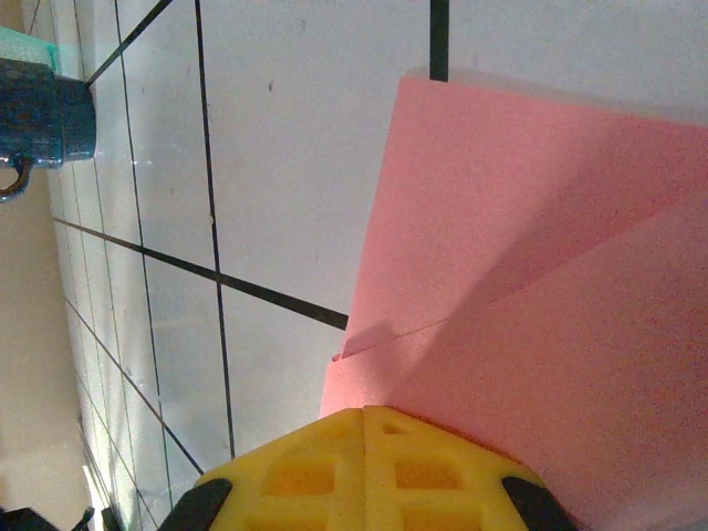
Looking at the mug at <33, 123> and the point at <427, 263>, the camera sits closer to the point at <427, 263>.
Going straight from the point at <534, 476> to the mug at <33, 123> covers 30.9 centimetres.
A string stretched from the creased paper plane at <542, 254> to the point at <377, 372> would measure 4.6 centimetres.
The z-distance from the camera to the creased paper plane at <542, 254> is 6.3 centimetres.
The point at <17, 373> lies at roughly 59.0 centimetres from the camera.
